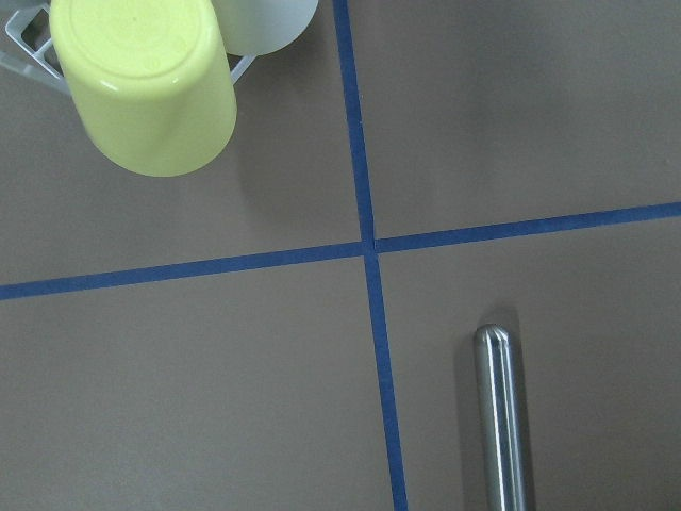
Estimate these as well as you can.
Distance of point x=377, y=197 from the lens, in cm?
33.4 centimetres.

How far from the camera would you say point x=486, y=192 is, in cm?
33.4 centimetres.

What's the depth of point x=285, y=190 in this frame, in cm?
33.3 centimetres.

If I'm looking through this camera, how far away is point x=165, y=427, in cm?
34.5 centimetres.

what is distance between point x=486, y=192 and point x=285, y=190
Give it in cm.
13.6 centimetres.

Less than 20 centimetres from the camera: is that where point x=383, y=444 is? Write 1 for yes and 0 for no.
0

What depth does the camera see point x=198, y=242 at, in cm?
33.5 centimetres.

